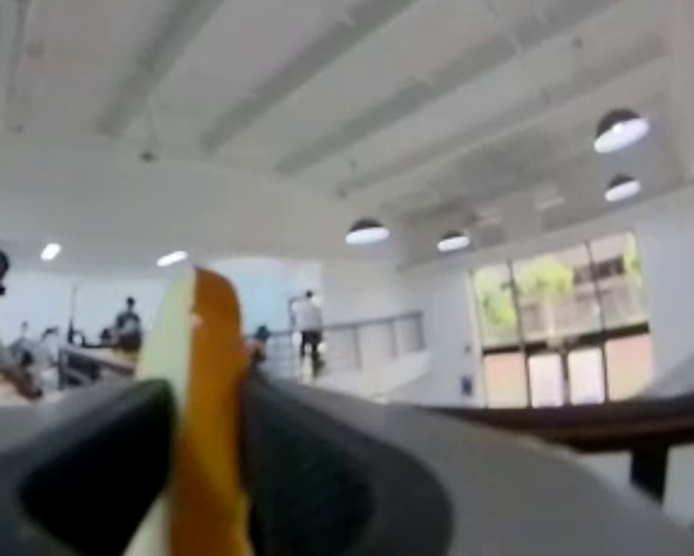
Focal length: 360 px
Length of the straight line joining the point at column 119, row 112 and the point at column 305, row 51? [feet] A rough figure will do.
7ft
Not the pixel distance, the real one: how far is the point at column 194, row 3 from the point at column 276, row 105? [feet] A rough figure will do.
6ft
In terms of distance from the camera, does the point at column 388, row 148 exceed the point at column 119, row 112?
yes
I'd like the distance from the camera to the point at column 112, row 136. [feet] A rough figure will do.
12ft
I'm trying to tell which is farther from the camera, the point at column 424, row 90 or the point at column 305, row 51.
the point at column 424, row 90
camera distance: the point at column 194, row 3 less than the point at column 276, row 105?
yes
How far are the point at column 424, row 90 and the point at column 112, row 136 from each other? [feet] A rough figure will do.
13ft
